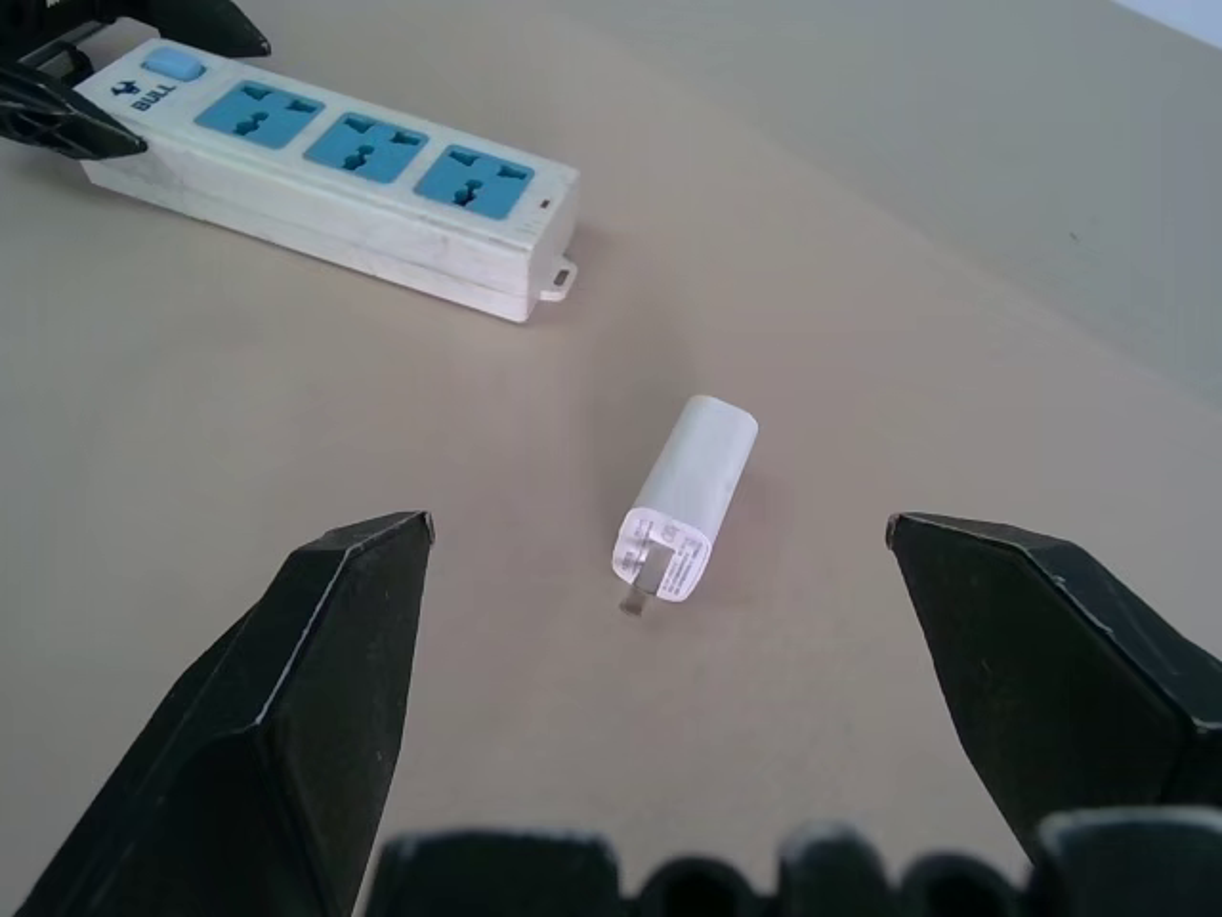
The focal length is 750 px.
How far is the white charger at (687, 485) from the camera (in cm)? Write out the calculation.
True size ≈ 6.0 cm
Edges: (645, 594), (720, 400)
Apparent size = sqrt((720 - 645)^2 + (594 - 400)^2) = 208 px
Depth = focal length * true size / apparent size = 750 * 6.0 / 208 = 21.6 cm
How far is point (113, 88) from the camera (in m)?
0.25
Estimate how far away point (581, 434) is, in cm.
26.0
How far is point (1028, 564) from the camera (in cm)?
7.3
